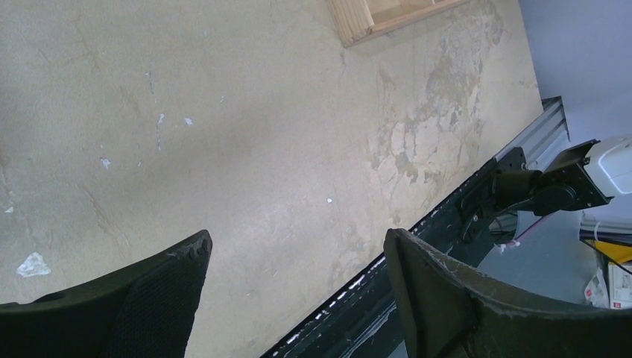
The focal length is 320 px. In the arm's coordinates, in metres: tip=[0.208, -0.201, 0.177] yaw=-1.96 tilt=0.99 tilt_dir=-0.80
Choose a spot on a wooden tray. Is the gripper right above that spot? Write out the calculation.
Wooden tray: at (367, 18)
Spot straight below the gripper: (215, 216)
Error right in the picture: about 0.131 m
Error up in the picture: about 0.199 m
Picture right, in the arm's axes = (cos(yaw), sin(yaw)) = (cos(-1.96), sin(-1.96)) = (-0.379, -0.925)
Picture up, in the arm's axes = (-sin(yaw), cos(yaw)) = (0.925, -0.379)
Move = error right * picture right + error up * picture up = 0.131 * (-0.379, -0.925) + 0.199 * (0.925, -0.379) = (0.134, -0.197) m
New position = tip + move = (0.208, -0.201) + (0.134, -0.197) = (0.342, -0.398) m
Distance to move = sqrt(0.134^2 + (-0.197)^2) = 0.238 m
Lined up (within 0.02 m)? 0.238 >= 0.02, so no
